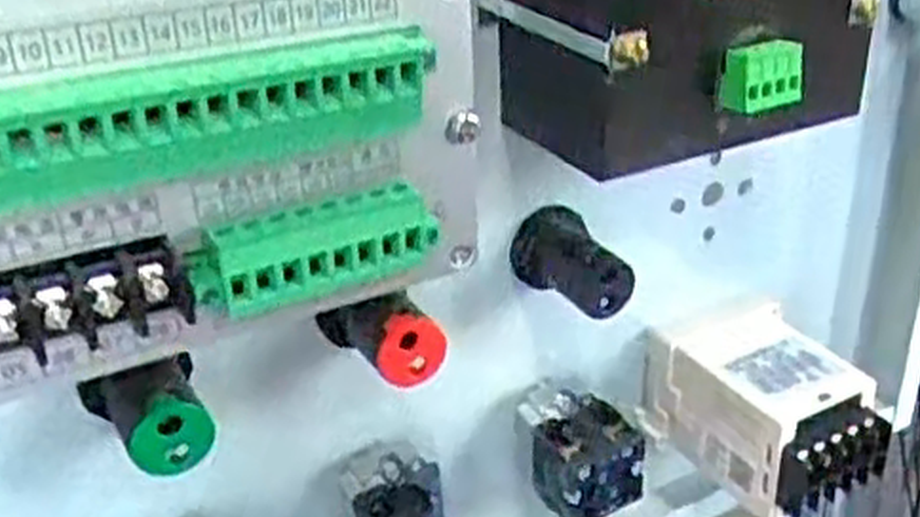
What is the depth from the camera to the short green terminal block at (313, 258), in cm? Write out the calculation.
Edge pixels: (190, 282), (438, 220)
Actual size across the line of sight: about 4.9 cm
Size in the image = sqrt((438 - 190)^2 + (282 - 220)^2) = 256 px
Focal length: about 1080 px
Distance from the camera = focal length * actual size / size in the image = 1080 * 4.9 / 256 = 20.7 cm
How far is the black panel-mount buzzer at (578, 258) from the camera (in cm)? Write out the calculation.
Edge pixels: (518, 227), (628, 300)
Actual size across the line of sight: about 4.2 cm
Size in the image = sqrt((628 - 518)^2 + (300 - 227)^2) = 132 px
Distance from the camera = focal length * actual size / size in the image = 1080 * 4.2 / 132 = 34.4 cm
